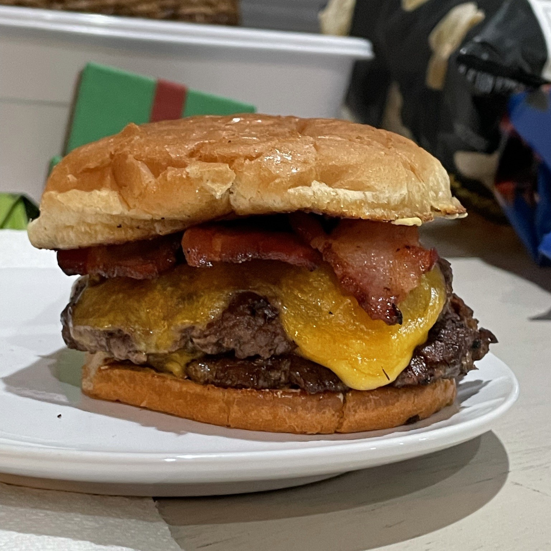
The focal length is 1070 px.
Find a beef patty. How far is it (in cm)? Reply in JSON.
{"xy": [273, 355], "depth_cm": 28.5}
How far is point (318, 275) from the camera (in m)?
0.29
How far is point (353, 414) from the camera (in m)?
0.28
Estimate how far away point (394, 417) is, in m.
0.28
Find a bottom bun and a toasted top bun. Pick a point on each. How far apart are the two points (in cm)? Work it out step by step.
Bottom bun: at (264, 403), depth ≈ 28.1 cm
Toasted top bun: at (237, 177), depth ≈ 27.1 cm
Offset across the image ≈ 5.9 cm
Depth offset = 28.1 - 27.1 = 1.0 cm
Total distance = √(offset across the image² + depth offset²) = √(5.9² + 1.0²) = 6.0 cm
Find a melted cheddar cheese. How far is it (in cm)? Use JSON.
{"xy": [296, 302], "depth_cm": 28.4}
